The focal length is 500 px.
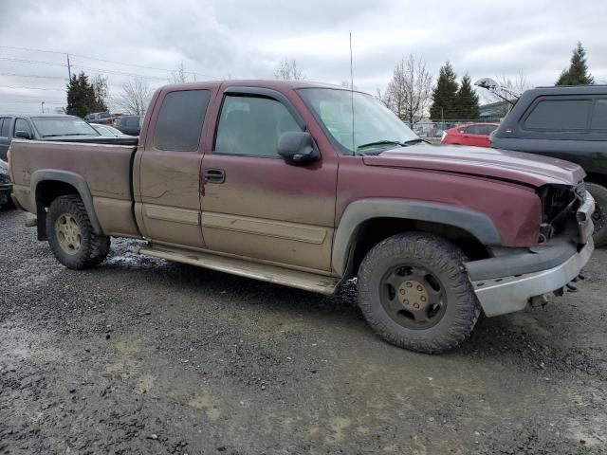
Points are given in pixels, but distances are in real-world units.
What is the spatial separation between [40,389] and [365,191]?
7.88ft

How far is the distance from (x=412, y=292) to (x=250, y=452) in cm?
154

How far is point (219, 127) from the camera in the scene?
13.7 ft

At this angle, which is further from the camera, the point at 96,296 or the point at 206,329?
the point at 96,296

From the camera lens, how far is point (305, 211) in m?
3.67

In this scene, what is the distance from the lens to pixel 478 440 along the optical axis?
8.26 ft

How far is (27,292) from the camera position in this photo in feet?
15.7

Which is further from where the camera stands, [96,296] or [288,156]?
[96,296]

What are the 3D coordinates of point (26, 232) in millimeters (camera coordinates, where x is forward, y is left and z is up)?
(7695, 4276, -80)

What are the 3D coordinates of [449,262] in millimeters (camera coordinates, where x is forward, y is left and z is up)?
(3219, -939, -223)

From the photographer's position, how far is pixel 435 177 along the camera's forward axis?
3.17 m

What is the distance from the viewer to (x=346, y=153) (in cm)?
358

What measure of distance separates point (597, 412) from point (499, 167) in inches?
58.7

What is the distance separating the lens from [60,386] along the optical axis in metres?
3.07

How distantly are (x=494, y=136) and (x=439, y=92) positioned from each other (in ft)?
129

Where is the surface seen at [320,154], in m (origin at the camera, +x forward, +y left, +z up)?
(3.60, -0.12, 0.53)

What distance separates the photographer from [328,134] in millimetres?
3682

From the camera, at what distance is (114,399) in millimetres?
2918

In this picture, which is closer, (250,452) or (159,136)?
(250,452)

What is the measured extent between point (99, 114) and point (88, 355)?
37.0 m

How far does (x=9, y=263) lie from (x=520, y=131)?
6.41 metres

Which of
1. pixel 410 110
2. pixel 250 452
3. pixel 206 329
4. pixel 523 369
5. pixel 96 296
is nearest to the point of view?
pixel 250 452

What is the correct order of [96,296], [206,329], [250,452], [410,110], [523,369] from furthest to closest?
1. [410,110]
2. [96,296]
3. [206,329]
4. [523,369]
5. [250,452]
